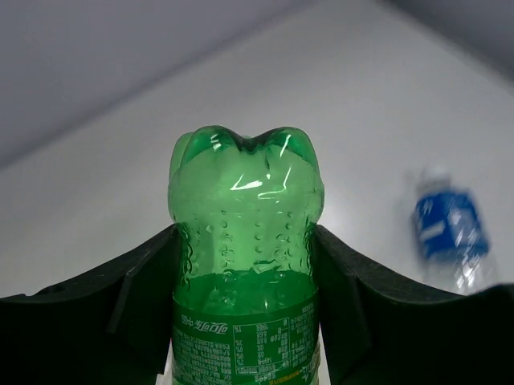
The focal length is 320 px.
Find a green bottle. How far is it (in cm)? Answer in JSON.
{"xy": [245, 196], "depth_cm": 10.5}
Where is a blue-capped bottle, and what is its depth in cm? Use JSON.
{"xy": [452, 236], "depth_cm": 32.8}
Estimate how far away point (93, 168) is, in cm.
45.7
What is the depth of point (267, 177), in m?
0.107
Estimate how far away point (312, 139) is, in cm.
46.4
